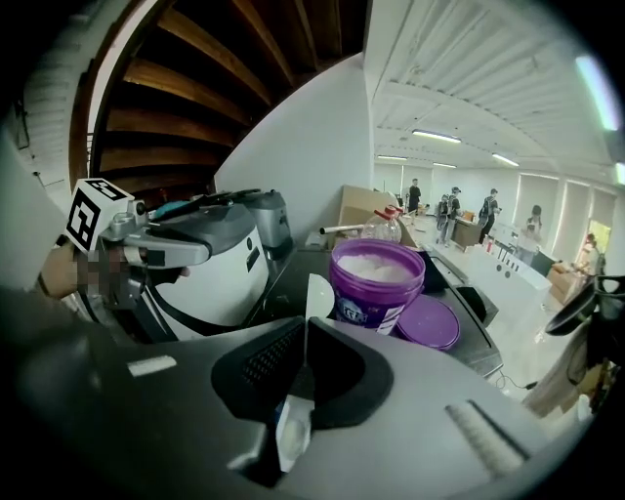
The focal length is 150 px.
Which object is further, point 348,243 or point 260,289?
point 260,289

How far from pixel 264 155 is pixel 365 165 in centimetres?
100.7

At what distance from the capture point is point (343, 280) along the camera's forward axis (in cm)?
21.6

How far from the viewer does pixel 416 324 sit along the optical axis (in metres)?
0.260

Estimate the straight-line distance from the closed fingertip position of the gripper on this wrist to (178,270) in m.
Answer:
0.193

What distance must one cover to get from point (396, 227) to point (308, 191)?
0.929 metres

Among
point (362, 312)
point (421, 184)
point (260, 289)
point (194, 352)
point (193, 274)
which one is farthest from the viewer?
point (421, 184)

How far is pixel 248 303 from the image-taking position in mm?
531

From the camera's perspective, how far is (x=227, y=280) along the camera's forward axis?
44.2cm

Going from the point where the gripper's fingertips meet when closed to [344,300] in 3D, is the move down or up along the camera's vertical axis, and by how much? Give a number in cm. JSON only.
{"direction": "down", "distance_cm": 3.8}

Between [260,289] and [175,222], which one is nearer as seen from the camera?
[175,222]

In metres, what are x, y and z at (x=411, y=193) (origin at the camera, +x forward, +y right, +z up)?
(4.114, 3.304, 1.678)

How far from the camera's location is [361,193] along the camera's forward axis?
1.320 metres

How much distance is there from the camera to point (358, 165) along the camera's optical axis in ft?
4.205

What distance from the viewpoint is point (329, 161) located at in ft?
4.228

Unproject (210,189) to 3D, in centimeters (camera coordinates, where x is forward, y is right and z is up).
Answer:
(158.0, -123.9, 69.2)

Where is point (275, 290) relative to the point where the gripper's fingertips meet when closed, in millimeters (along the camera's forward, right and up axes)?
(311, -93, -79)

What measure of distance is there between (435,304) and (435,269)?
0.194m

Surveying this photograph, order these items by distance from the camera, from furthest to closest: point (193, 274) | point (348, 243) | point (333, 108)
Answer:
point (333, 108), point (193, 274), point (348, 243)

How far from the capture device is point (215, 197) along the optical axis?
1.600ft

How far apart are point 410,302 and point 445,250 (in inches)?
159.74

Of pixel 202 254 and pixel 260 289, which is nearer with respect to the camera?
pixel 202 254

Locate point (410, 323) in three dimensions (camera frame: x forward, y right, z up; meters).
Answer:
(0.265, 0.221, -0.172)

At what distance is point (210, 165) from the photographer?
1270mm

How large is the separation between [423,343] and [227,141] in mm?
1858

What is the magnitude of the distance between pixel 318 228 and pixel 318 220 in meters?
0.087

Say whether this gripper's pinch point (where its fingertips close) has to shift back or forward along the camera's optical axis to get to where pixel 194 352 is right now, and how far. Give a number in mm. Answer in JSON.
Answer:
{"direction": "back", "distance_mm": 63}
